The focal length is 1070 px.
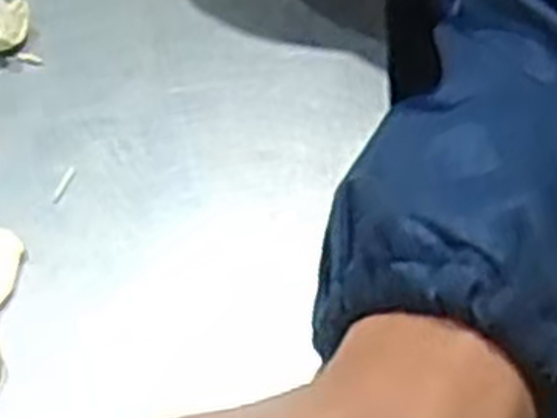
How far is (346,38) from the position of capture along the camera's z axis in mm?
543

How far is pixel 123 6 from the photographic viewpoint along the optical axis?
0.557m

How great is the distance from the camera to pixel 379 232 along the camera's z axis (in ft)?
1.063

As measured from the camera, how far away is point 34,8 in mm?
549

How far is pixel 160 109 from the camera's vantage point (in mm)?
504

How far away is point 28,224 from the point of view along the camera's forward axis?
44.9 cm

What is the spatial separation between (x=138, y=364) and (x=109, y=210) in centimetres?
7.3

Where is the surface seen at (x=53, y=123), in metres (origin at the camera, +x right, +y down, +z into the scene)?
(-0.105, -0.039, 0.492)

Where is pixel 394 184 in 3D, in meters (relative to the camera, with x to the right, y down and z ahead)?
(0.034, -0.008, 0.335)

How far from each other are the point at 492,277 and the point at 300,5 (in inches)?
11.38

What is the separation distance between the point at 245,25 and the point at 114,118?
0.092 meters

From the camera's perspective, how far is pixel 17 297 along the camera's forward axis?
424mm

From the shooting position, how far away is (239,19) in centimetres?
54.9

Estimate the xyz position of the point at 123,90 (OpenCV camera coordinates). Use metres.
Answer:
(-0.074, -0.056, 0.509)

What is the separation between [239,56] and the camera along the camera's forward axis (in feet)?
1.736

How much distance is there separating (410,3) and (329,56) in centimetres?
18.1

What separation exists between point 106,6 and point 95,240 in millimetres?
162

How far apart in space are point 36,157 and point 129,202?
0.165 feet
